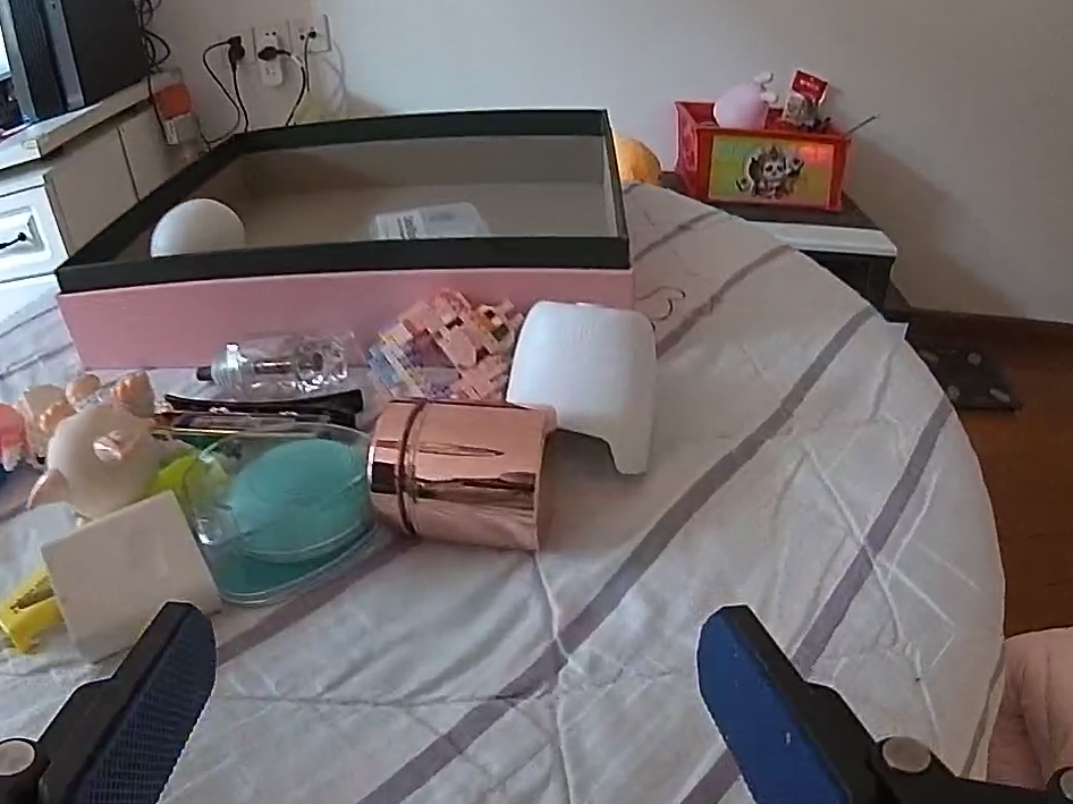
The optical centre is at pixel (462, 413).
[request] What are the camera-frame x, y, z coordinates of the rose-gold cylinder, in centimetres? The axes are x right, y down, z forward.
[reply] 0.4, 1.4, 20.5
